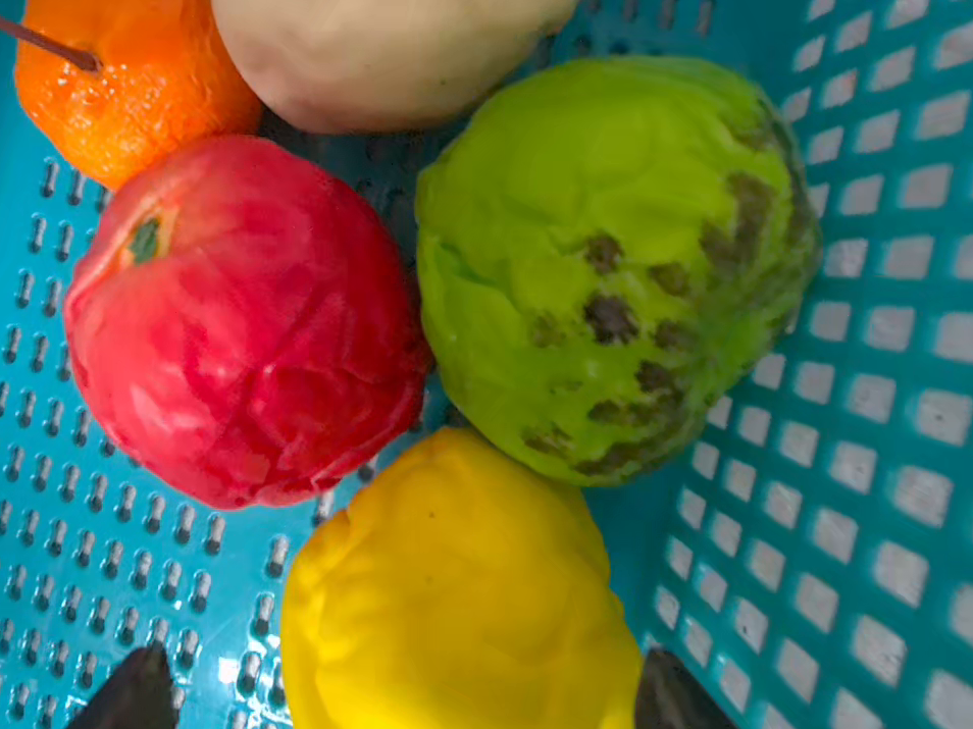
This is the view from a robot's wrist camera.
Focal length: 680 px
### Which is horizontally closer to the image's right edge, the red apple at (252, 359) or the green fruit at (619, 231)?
the green fruit

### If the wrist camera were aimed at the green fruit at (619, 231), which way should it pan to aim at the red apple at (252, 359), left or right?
left

